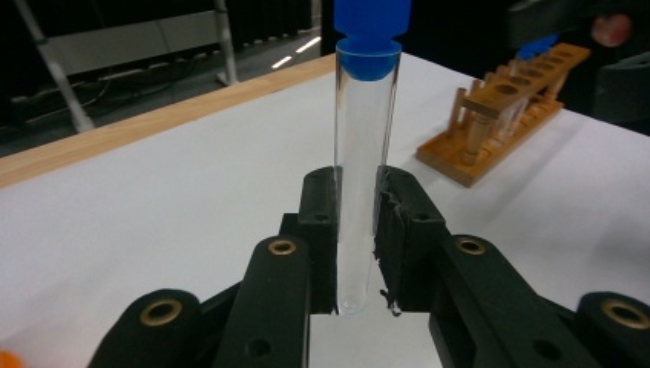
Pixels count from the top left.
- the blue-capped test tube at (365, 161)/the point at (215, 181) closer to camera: The blue-capped test tube at (365, 161)
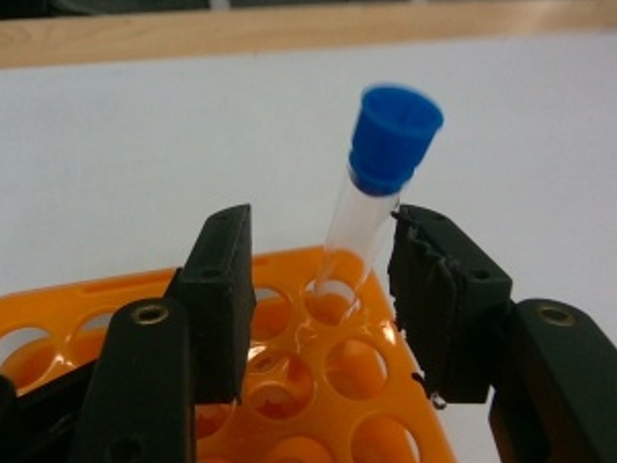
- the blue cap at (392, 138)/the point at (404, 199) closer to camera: The blue cap at (392, 138)
